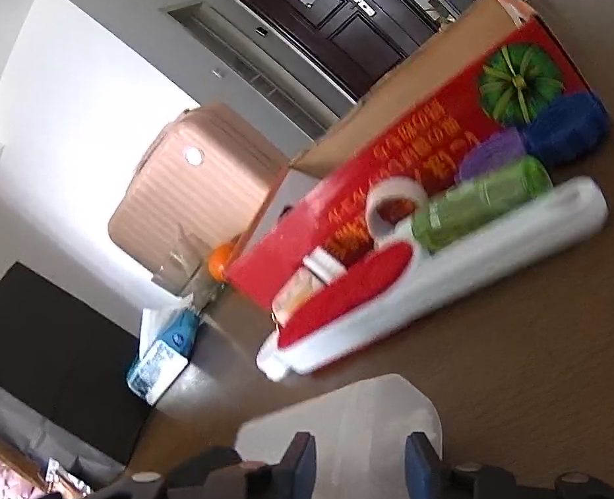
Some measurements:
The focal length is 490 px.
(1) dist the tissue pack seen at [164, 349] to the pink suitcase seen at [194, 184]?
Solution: The distance is about 271 millimeters.
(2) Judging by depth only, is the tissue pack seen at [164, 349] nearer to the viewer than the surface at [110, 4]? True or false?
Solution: true
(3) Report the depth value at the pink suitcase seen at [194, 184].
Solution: It's about 775 millimeters away.
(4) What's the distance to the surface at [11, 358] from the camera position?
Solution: I'd estimate 586 millimeters.
